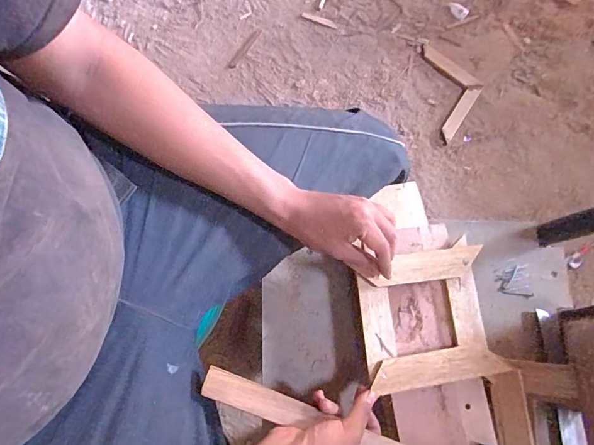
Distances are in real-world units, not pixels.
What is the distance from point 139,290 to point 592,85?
4.006 ft

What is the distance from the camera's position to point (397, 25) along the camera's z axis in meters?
1.156

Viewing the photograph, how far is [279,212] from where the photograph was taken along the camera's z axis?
0.438 metres

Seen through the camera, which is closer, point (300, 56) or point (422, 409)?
point (422, 409)

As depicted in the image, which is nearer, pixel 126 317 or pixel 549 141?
pixel 126 317

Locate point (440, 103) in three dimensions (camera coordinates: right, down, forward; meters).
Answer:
(0.374, -0.312, 1.085)

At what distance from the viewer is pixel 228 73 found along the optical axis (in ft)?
3.608

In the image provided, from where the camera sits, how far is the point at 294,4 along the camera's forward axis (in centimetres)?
116.7

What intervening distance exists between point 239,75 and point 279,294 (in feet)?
2.509

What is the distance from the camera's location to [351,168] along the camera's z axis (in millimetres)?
523

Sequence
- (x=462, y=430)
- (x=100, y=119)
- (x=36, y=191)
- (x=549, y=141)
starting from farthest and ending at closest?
(x=549, y=141)
(x=462, y=430)
(x=100, y=119)
(x=36, y=191)

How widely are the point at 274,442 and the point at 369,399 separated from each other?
0.386 feet

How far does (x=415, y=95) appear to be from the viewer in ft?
3.576

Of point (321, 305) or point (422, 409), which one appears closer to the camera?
point (422, 409)

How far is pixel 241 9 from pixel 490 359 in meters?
1.085

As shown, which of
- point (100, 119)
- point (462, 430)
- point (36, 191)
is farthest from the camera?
point (462, 430)

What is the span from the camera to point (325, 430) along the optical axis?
39.9 cm

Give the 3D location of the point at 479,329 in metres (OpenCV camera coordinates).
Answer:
(0.214, 0.126, 0.491)

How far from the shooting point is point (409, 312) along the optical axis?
0.501 m

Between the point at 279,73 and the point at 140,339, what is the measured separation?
88.5 cm

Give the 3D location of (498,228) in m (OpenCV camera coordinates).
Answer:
(0.275, 0.008, 0.570)

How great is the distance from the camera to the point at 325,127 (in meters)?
0.516

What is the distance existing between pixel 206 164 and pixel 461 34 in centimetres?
100.7
